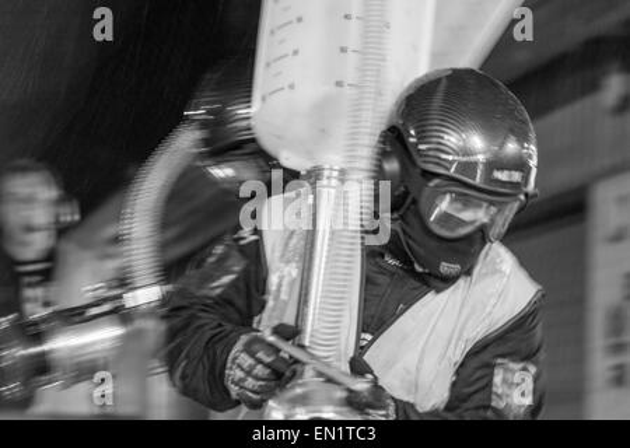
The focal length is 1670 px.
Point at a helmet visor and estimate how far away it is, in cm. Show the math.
Position in the image: (465, 213)
Edges: (420, 207), (511, 219)
Size in the image = sqrt((511 - 420)^2 + (219 - 207)^2) = 92 px
Actual size ≈ 14.9 cm
Depth = focal length * actual size / size in the image = 1670 * 14.9 / 92 = 270.5 cm
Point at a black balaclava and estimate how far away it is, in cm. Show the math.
Position in the image: (420, 233)
Edges: (388, 139), (457, 276)
Size in the image = sqrt((457 - 388)^2 + (276 - 139)^2) = 153 px
Actual size ≈ 25.3 cm
Depth = focal length * actual size / size in the image = 1670 * 25.3 / 153 = 276.2 cm
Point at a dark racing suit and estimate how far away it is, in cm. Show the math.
Position in the image: (387, 300)
Edges: (168, 308), (541, 356)
Size in the image = sqrt((541 - 168)^2 + (356 - 308)^2) = 376 px
Actual size ≈ 63.1 cm
Depth = focal length * actual size / size in the image = 1670 * 63.1 / 376 = 280.3 cm
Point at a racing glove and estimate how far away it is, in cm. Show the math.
Position in the image: (256, 367)
Edges: (240, 401), (280, 325)
Size in the image = sqrt((280 - 240)^2 + (401 - 325)^2) = 86 px
Actual size ≈ 13.8 cm
Depth = focal length * actual size / size in the image = 1670 * 13.8 / 86 = 268.0 cm
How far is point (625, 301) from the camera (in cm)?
296.1
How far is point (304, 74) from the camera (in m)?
2.737
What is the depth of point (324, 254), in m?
2.713
